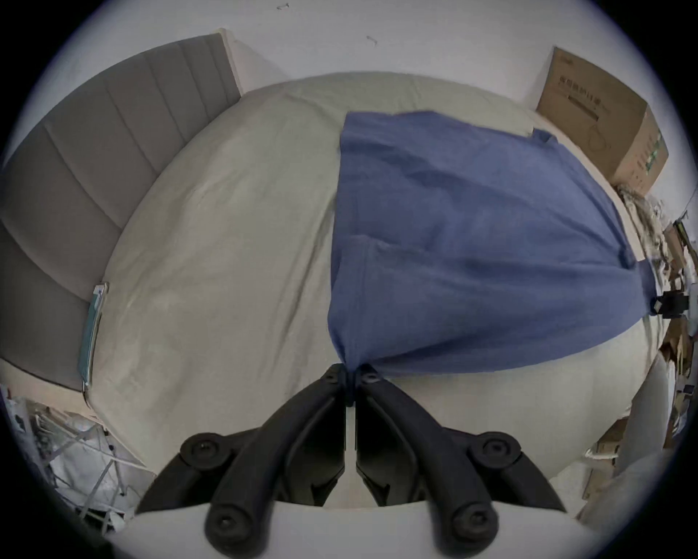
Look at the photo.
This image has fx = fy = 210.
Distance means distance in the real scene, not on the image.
The distance of pixel (265, 364) from pixel (367, 210) is about 6 in.
Pixel (350, 243) sits 7 in from the camera.
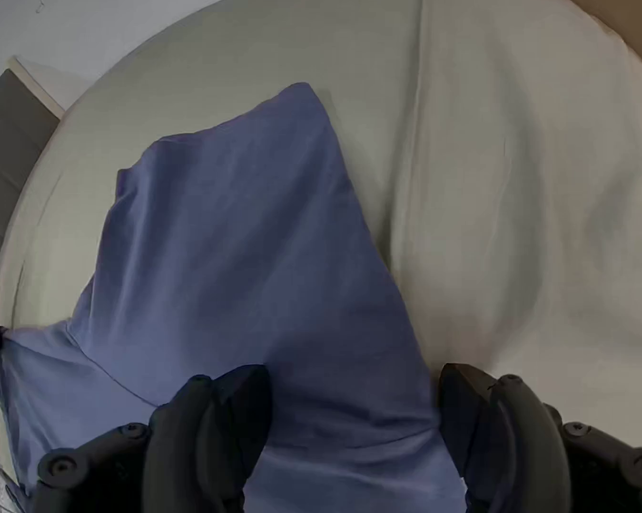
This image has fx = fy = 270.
The distance of pixel (460, 383) from pixel (266, 23) is about 15 in.
Pixel (460, 383) sits 3 in from the camera.
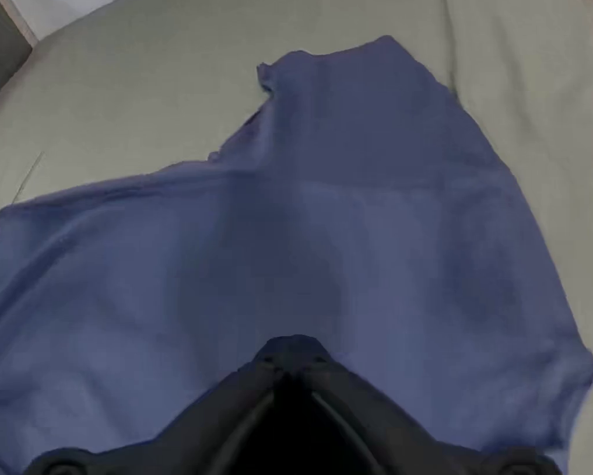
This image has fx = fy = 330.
The distance of pixel (183, 257) from pixel (437, 77) is about 11 in.
Pixel (183, 257) sits 9 in from the camera.
